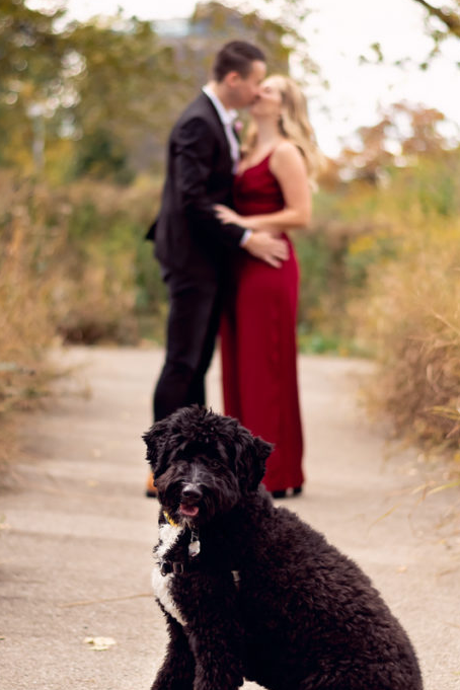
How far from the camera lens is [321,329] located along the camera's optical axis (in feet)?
54.5

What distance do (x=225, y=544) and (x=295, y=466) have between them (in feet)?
11.6

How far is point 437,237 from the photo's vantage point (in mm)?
9887

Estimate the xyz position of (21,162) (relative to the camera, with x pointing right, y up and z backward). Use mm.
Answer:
(-7476, 6550, -41472)

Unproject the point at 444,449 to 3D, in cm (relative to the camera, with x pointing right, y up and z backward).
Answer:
(141, -69, -758)

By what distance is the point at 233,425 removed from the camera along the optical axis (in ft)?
10.7

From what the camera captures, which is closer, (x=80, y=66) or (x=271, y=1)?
(x=271, y=1)

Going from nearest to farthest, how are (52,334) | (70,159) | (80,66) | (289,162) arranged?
(289,162)
(52,334)
(80,66)
(70,159)

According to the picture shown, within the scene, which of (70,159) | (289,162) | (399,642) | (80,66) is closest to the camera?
(399,642)

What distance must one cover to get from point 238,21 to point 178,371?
392 inches

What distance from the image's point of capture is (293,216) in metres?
6.61

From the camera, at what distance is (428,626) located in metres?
4.64

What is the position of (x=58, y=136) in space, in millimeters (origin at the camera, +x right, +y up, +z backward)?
(-5204, 6326, -34976)

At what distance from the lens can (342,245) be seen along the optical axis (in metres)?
17.0

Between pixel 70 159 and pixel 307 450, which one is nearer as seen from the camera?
pixel 307 450

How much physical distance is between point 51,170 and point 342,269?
697 inches

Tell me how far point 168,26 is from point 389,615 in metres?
38.1

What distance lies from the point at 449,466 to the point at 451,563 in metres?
1.81

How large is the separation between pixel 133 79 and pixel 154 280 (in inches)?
134

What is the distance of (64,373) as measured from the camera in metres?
9.84

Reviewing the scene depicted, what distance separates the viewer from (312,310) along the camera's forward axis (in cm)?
1695

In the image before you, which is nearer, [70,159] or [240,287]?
[240,287]

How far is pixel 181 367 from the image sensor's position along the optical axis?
6.67 metres
